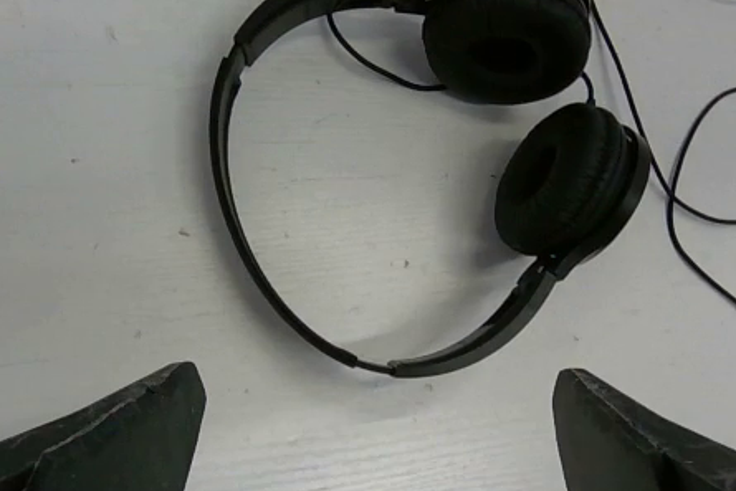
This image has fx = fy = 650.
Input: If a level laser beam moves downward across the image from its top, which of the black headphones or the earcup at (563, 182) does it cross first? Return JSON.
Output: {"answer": "the black headphones"}
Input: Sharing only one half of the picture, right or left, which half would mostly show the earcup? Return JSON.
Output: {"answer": "right"}
